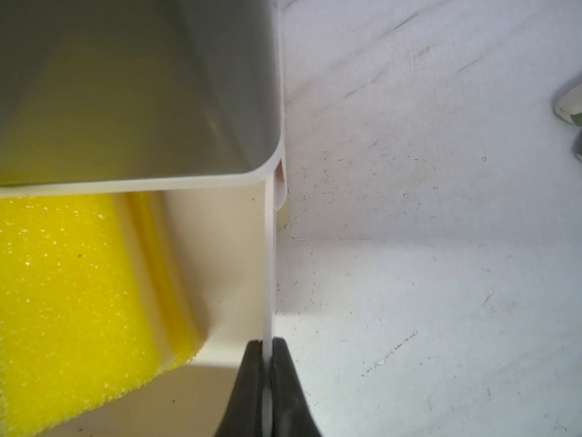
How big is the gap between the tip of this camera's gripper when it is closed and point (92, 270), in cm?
8.0

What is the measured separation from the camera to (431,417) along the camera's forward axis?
20.0 cm

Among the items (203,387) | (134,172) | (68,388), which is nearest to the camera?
(134,172)

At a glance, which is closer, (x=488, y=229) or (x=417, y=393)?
(x=417, y=393)

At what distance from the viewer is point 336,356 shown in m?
0.206

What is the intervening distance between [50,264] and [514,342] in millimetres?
304

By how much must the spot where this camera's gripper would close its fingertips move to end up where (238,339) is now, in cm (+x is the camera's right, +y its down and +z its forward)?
(-1.9, 1.3, 3.7)

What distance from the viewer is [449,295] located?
21.4 cm

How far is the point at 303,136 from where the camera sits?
0.237 metres

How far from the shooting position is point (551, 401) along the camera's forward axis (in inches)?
7.98

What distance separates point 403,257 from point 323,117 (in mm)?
139

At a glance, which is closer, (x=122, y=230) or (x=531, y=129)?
(x=122, y=230)

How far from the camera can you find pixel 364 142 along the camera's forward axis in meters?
0.236

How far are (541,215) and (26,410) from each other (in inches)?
13.66

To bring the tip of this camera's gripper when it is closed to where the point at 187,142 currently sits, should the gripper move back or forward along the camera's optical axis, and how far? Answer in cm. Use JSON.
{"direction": "back", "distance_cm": 3.9}

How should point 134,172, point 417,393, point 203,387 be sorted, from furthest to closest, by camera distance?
point 417,393, point 203,387, point 134,172

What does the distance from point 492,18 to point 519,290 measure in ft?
0.776

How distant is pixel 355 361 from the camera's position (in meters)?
0.205

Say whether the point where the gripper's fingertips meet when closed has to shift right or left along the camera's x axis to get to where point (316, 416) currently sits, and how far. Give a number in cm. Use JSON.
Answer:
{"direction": "right", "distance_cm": 2.9}

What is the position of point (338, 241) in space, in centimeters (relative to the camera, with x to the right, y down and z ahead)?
(4.0, 1.8, 22.1)

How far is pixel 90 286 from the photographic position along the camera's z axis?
96 millimetres

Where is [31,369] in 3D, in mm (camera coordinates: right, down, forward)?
(-107, 58, 91)

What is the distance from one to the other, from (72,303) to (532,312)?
303 millimetres

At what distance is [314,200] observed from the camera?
8.93 inches

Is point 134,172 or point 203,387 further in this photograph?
point 203,387

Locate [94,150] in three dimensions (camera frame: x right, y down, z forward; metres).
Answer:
(-0.050, -0.016, 0.056)

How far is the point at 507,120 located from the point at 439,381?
0.705 feet
